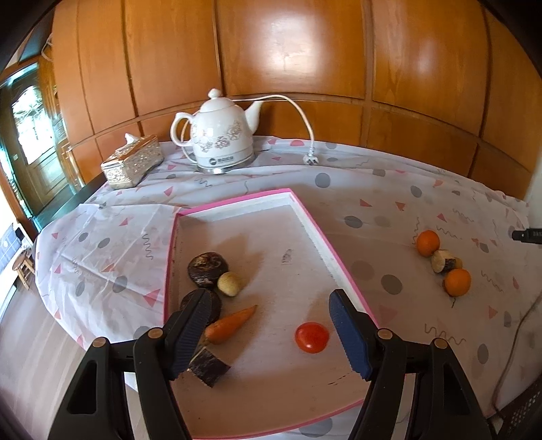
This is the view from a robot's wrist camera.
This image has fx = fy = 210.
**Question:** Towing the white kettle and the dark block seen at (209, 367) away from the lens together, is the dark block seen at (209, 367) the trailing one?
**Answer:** yes

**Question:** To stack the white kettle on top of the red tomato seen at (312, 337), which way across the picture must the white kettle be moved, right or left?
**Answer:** right

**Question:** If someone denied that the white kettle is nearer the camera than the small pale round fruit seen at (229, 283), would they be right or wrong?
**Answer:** right

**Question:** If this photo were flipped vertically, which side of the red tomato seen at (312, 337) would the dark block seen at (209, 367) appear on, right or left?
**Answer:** left

